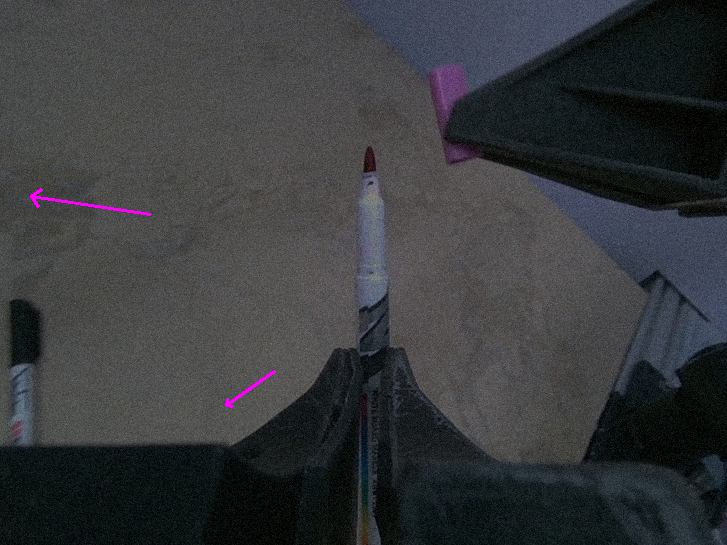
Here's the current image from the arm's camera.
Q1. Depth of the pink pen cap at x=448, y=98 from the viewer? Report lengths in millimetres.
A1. 155 mm.

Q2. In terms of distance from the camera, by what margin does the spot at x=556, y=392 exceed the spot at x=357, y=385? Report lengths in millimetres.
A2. 341 mm.

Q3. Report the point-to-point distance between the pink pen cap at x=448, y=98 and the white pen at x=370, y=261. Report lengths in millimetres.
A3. 60 mm.

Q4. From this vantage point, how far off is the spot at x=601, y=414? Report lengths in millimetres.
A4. 464 mm.

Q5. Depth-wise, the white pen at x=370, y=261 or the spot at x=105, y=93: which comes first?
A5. The white pen at x=370, y=261.

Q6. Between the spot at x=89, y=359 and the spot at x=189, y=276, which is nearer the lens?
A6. The spot at x=89, y=359.

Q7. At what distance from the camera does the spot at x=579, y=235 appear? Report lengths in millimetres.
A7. 643 mm.

